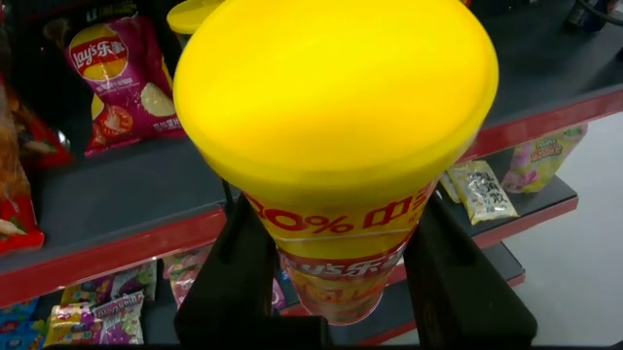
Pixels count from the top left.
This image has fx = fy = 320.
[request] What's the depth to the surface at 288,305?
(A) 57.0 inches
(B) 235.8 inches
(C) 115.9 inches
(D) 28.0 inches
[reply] D
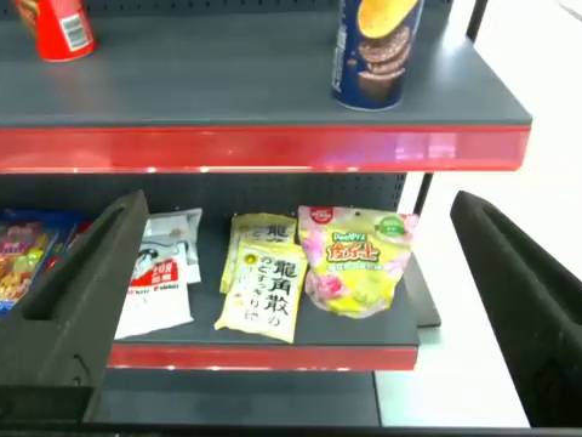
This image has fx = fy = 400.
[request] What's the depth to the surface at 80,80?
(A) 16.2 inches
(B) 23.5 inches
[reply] A
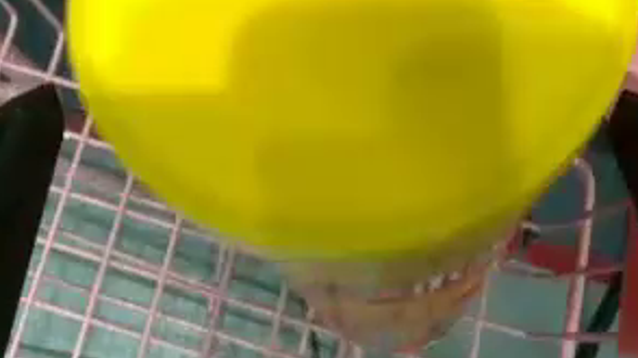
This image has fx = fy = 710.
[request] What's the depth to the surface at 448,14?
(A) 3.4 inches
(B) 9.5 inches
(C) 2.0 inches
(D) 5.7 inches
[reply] A
